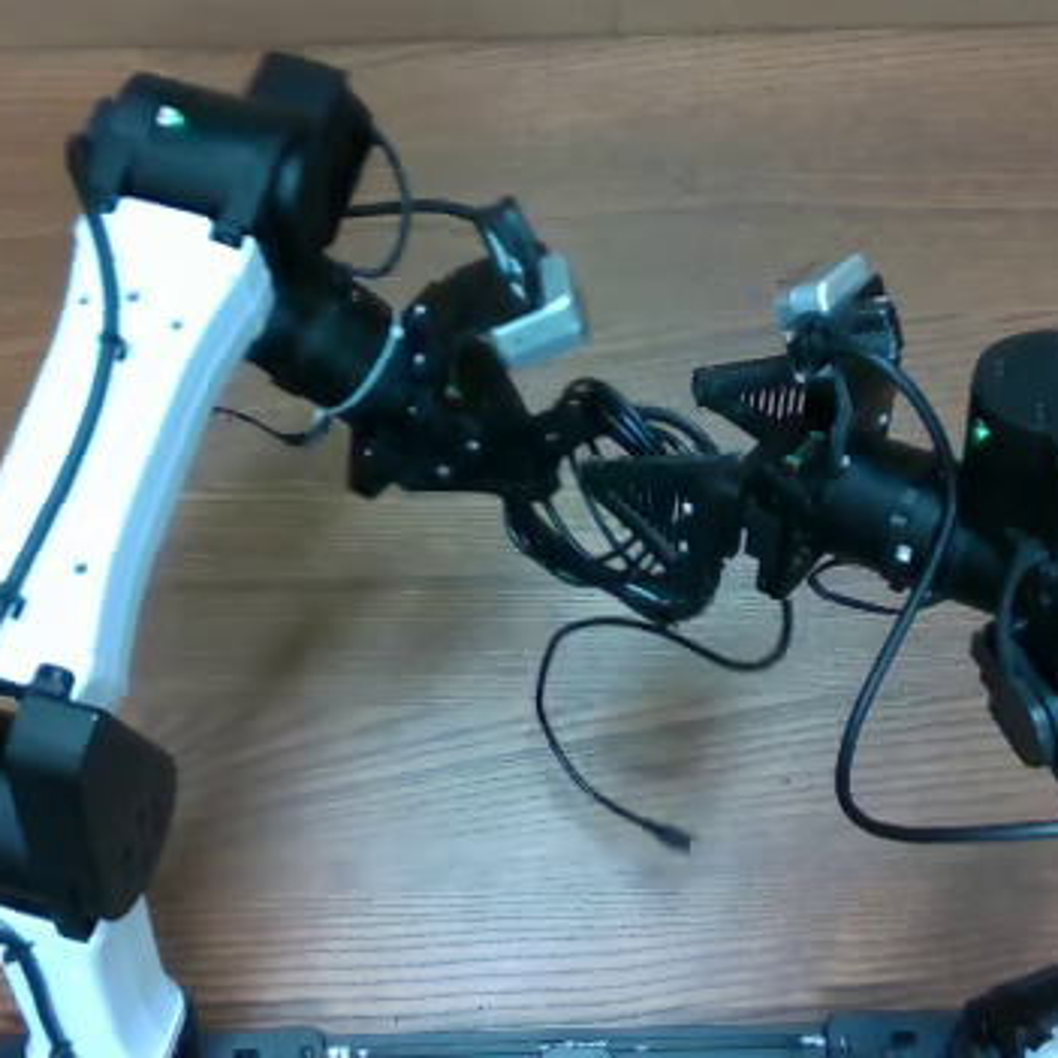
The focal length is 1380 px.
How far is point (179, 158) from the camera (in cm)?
49.9
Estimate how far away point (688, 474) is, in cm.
58.0
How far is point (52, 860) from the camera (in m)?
0.464
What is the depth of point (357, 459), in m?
0.617
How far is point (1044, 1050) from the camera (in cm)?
65.9
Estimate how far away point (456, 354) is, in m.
0.615
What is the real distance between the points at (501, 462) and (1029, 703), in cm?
27.1
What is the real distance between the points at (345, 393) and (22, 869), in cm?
23.7
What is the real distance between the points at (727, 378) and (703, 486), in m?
0.127
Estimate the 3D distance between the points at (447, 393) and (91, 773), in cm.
22.8
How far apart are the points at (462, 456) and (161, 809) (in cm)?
23.1
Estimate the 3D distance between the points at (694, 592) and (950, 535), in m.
0.109
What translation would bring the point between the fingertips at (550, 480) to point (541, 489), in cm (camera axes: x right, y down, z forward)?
-0.5, 0.4, -0.2
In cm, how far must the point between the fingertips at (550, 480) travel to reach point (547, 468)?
1.4
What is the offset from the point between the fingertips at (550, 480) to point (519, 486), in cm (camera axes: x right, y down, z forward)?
-1.5, 0.3, -0.7
